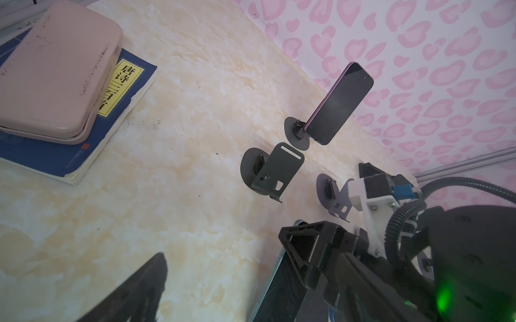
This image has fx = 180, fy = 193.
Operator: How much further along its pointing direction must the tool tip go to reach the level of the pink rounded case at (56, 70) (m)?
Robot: The pink rounded case at (56, 70): 0.144 metres.
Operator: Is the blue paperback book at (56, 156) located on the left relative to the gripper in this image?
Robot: yes
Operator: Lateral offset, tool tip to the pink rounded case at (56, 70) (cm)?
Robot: Looks like 19.6 centimetres to the left.
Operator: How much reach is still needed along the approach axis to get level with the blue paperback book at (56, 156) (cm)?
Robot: 10.5 centimetres from the fingertips.
